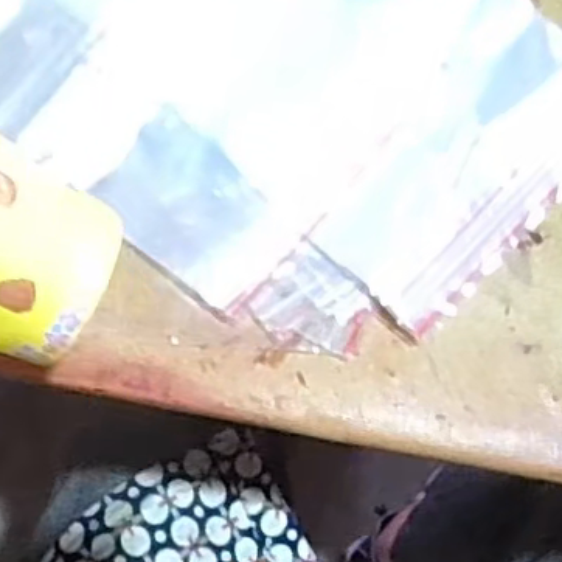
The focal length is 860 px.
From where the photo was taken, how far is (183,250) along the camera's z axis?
0.326 m

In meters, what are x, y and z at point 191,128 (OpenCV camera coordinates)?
(-0.032, -0.056, 0.339)

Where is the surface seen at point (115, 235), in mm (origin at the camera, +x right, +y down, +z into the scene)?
(-45, -12, 252)

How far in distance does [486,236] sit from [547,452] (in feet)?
0.283

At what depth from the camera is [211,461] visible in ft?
1.726

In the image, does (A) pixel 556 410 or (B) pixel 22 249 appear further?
(A) pixel 556 410

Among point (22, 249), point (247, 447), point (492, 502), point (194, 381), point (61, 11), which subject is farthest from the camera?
point (492, 502)

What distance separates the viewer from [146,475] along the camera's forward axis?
51.5cm

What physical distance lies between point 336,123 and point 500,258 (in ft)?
0.267

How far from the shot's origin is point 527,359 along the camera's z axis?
32.4 centimetres

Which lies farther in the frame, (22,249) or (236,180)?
(236,180)

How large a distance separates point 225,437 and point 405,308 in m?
0.242

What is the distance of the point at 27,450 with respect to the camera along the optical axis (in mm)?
1041

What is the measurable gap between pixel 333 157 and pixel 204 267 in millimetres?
64

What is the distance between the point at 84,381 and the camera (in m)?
0.316

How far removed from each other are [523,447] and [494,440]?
1.2 cm

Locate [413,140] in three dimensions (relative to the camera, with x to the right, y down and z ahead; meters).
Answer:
(0.051, -0.053, 0.336)

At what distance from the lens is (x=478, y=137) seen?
1.103ft

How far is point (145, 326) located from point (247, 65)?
10.7 centimetres

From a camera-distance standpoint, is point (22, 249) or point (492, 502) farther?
point (492, 502)

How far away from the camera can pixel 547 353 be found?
32.5 centimetres

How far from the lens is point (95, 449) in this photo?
1.052 metres

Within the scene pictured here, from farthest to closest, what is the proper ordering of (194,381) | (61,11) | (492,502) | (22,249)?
(492,502) → (61,11) → (194,381) → (22,249)
